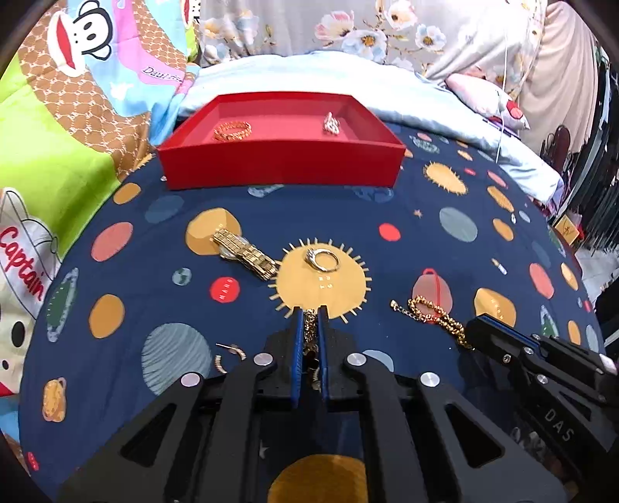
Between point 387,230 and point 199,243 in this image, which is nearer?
point 199,243

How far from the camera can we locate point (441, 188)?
253 mm

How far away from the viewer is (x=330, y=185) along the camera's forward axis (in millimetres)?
227

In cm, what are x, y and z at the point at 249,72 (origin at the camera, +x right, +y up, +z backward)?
(-18.3, 54.2, -55.6)

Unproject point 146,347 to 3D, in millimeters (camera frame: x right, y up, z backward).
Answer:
(-100, -59, -112)

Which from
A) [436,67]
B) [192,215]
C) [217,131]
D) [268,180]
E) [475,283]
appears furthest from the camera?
[436,67]

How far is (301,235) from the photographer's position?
0.183 metres

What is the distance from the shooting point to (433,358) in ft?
0.408

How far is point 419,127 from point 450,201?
10.35 inches

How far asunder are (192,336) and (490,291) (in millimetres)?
228

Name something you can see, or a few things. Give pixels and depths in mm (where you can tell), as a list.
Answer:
- red tray [279, 158]: 200 mm
- planet-print sheet [425, 232]: 198 mm
- gold bangle [232, 130]
- loose hoop earring [228, 358]

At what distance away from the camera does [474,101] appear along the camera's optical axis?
0.700m

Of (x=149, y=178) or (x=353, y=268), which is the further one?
(x=149, y=178)

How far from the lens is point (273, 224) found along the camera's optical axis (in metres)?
0.188

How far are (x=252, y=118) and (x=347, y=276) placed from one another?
335mm

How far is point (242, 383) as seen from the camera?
0.217 feet

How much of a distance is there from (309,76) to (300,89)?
0.193 meters

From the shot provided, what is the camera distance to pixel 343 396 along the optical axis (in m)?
0.065
